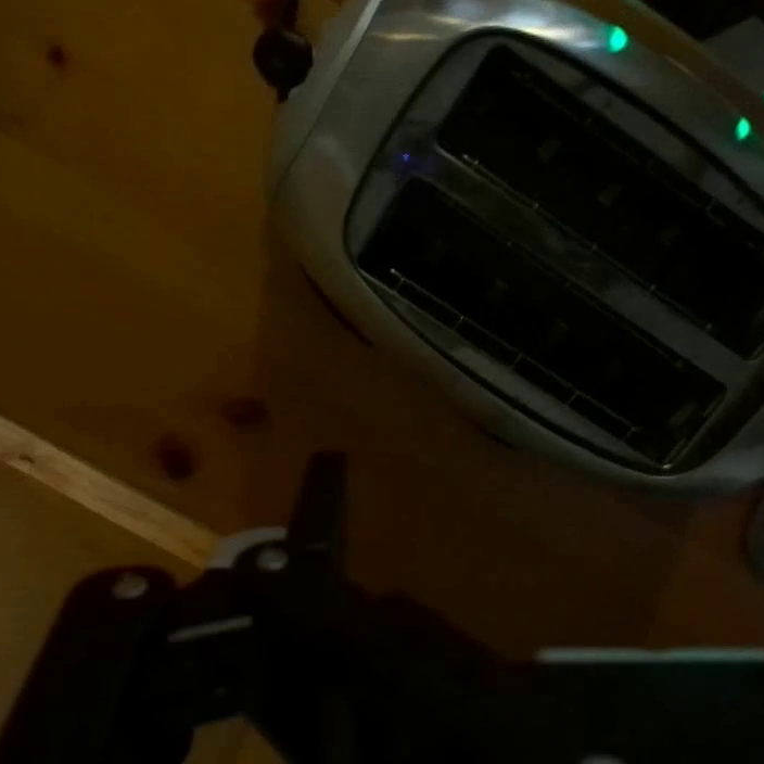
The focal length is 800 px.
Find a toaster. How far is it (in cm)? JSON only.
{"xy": [552, 225], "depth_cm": 28.1}
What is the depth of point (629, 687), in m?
0.092
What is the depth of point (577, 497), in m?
0.489
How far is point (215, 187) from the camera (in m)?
0.445
